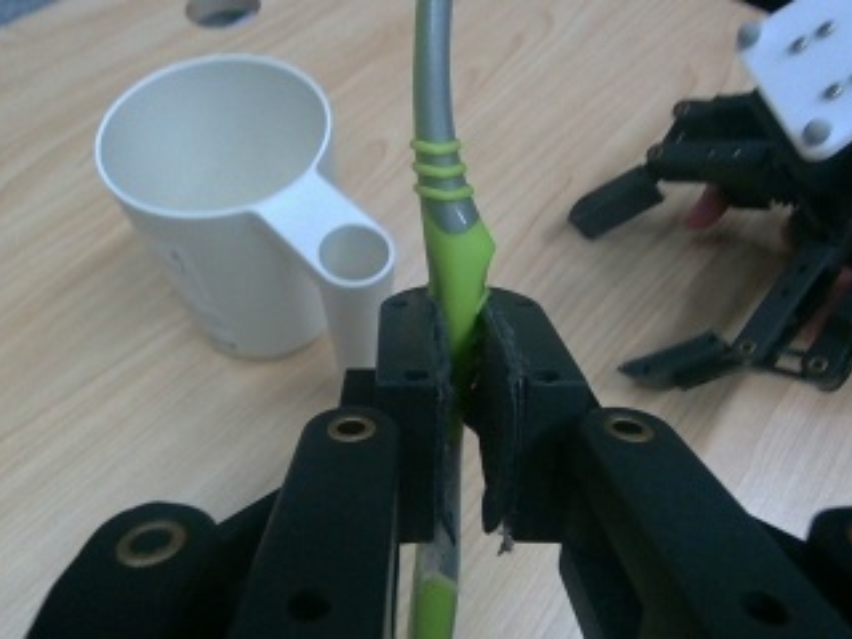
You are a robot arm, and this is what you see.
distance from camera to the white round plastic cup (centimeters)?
23.6 centimetres
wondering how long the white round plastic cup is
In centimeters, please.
11.5 centimetres
